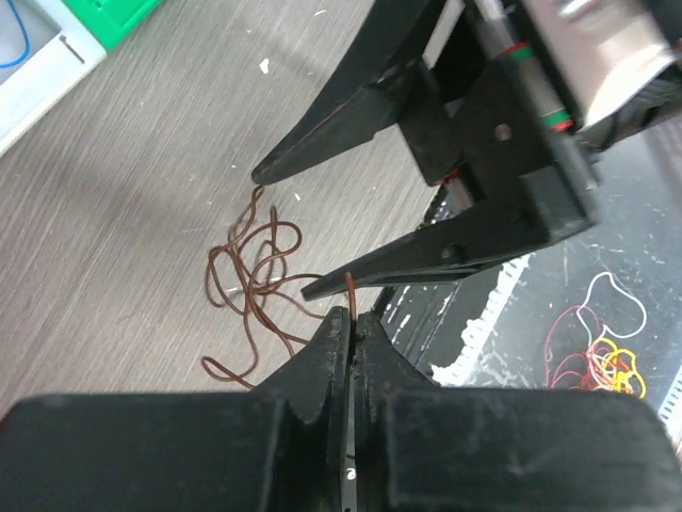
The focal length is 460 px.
### So how far away from us is the spot at pixel (514, 373) in this picture, in centimeters?
51.0 cm

### Range to the spot at pixel (411, 140), in centimeters?
22.3 cm

### Estimate how far from the lens the spot at pixel (33, 328) is. In centimeters, please.
34.1 cm

### Find the distance between the spot at pixel (266, 230) and the camera. In centimeters, please.
39.0 cm

### Work out whether the spot at pixel (17, 382) or the spot at pixel (663, 196) is the more distant one.
The spot at pixel (663, 196)

### distance camera the spot at pixel (270, 159)
In centimeters, please.
20.6 cm

